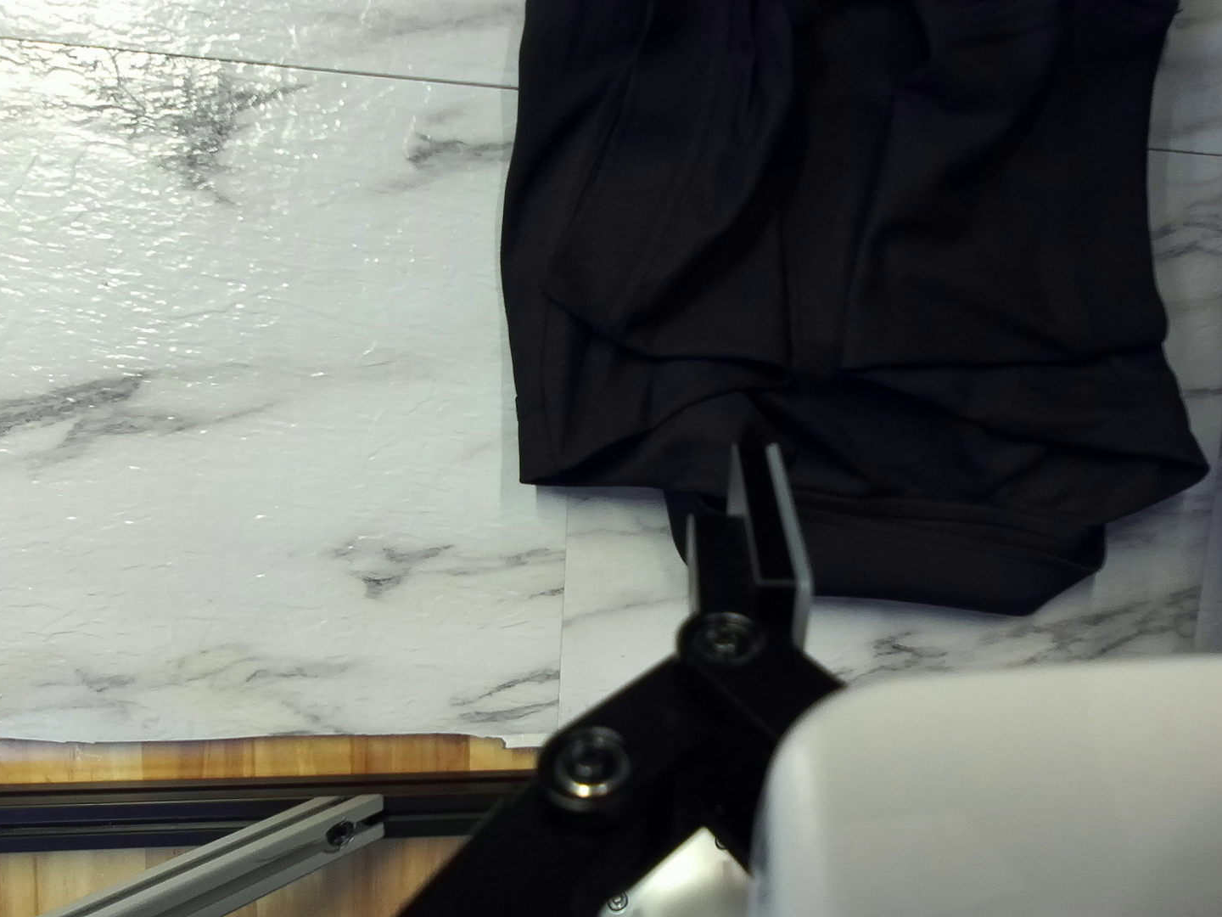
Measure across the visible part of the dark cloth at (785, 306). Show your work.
True span ≈ 27.7 cm
Edge pixels: (507, 306), (1162, 306)
Span in pixels = 1162 − 507 = 655 px
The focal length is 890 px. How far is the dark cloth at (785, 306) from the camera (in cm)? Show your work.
Distance from the camera = focal length × true span ÷ span in pixels = 890 × 27.7 ÷ 655 = 37.6 cm
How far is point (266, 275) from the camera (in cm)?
35.4
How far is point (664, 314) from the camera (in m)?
0.37
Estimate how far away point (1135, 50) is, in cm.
37.3
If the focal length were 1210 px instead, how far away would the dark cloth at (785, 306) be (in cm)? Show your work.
Distance from the camera = focal length × true span ÷ span in pixels = 1210 × 27.7 ÷ 655 = 51.2 cm
